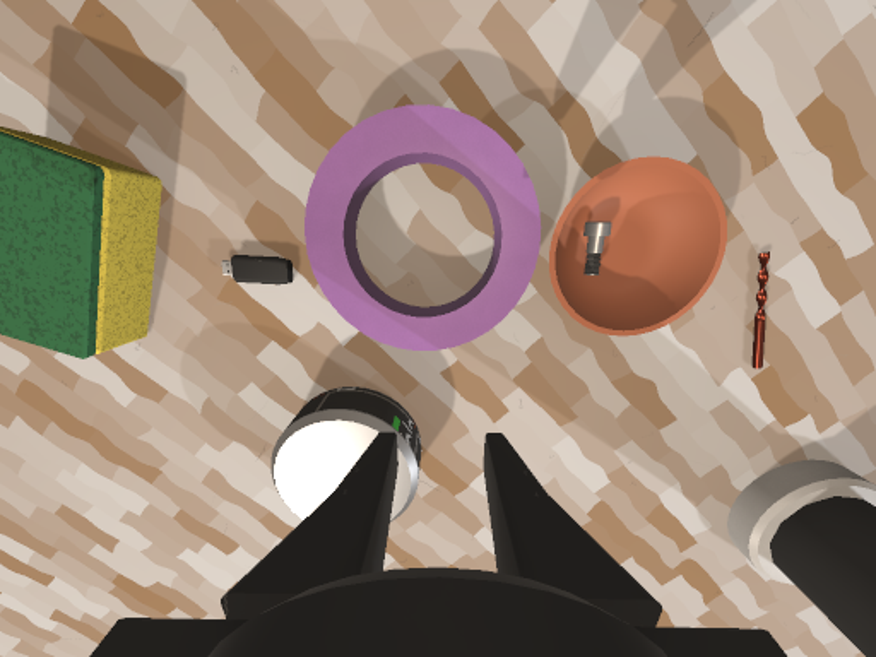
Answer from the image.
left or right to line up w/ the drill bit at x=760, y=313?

Right.

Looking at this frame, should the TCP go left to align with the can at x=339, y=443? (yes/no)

Yes.

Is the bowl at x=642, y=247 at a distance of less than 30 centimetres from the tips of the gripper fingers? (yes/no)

Yes.

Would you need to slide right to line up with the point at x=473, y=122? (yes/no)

Yes.

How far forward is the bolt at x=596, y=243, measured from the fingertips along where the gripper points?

8.8 centimetres.

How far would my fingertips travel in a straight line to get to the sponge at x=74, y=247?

18.5 centimetres.

